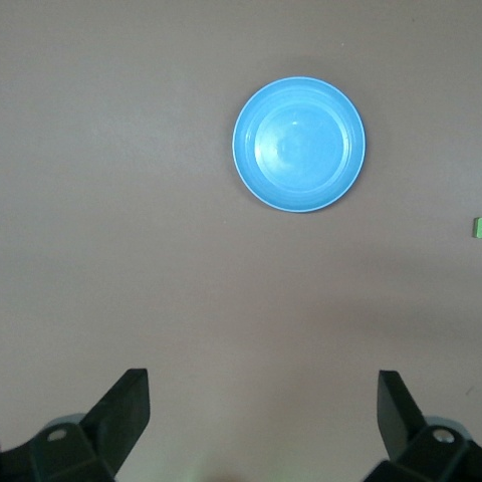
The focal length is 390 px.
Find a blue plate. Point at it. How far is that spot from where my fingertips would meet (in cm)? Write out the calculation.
Where the fingertips would meet: at (262, 392), depth ≈ 16.4 cm
Blue plate: at (299, 144), depth ≈ 60.2 cm
Ahead = object depth - fingertip depth = 60.2 - 16.4 = 43.8 cm
Right of the fingertips ≈ 2.9 cm
Down from the fingertips ≈ -21.9 cm
Straight-line distance = √(ahead² + right² + down²) = √(43.8² + 2.9² + (-21.9)²) = 49.1 cm
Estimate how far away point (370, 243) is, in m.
0.63
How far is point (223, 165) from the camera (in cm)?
61.5
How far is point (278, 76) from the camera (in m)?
0.59
